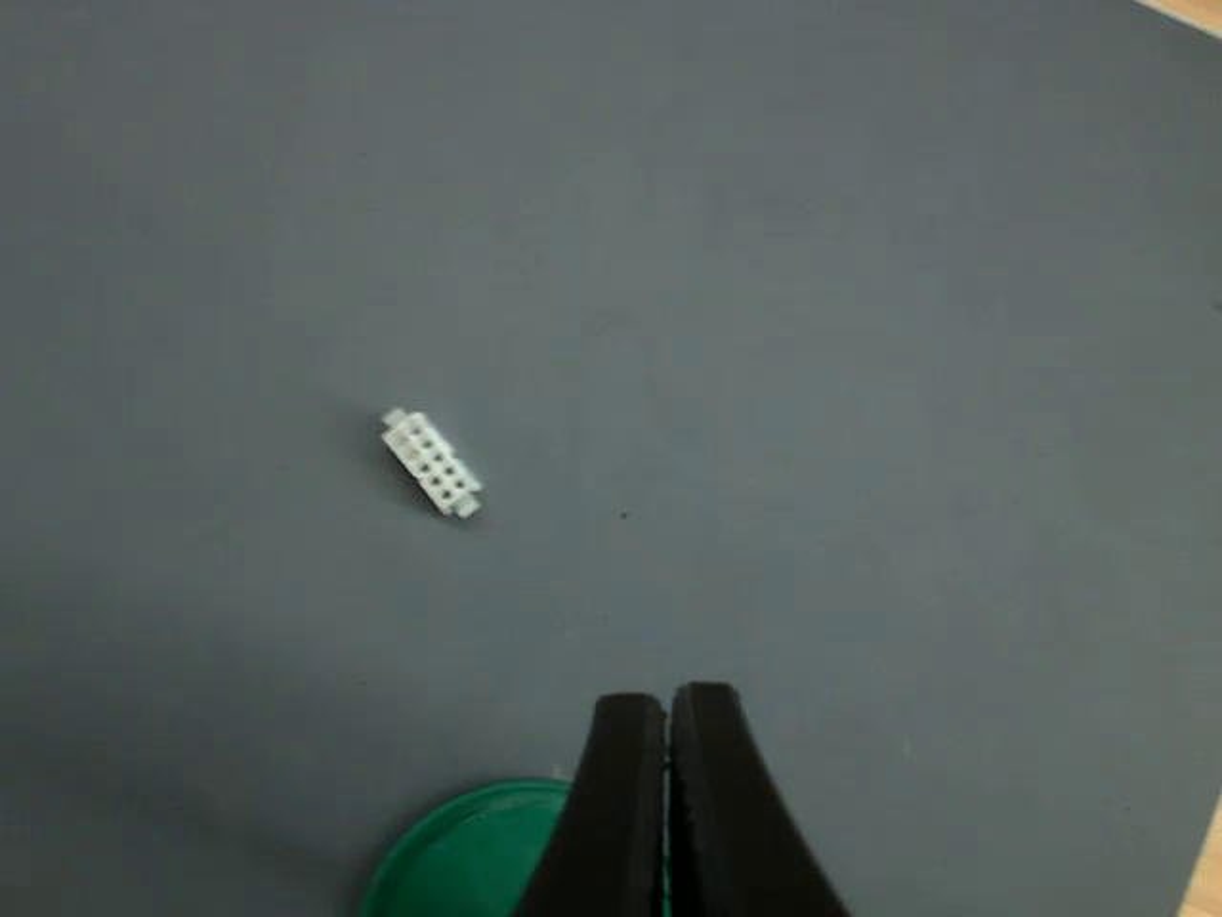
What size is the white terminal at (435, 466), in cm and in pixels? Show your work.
Actual size ≈ 3.3 cm
Endpoints: (391, 412), (473, 513)
Size in pixels = sqrt((473 - 391)^2 + (513 - 412)^2) = 130 px
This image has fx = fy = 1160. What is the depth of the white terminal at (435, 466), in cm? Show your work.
Distance = focal length * actual size / size in pixels = 1160 * 3.3 / 130 = 29.4 cm
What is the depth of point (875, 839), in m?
0.301
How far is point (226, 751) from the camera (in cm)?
29.2
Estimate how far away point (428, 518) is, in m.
0.297
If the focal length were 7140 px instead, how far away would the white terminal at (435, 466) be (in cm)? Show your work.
Distance = focal length * actual size / size in pixels = 7140 * 3.3 / 130 = 181.2 cm
